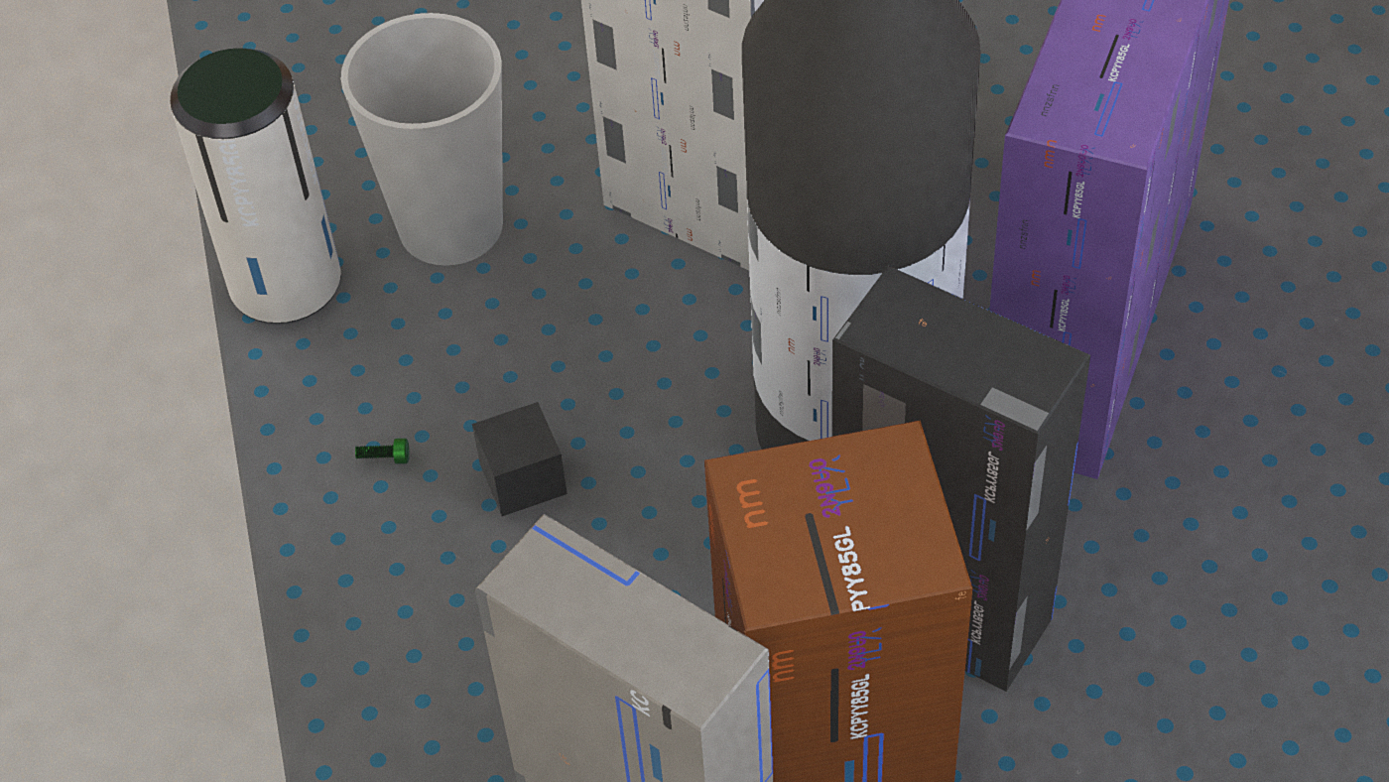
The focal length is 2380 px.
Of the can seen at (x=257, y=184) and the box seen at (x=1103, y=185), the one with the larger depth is the can.
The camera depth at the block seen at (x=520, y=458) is 102 centimeters.
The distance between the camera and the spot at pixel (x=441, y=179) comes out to 107 centimeters.
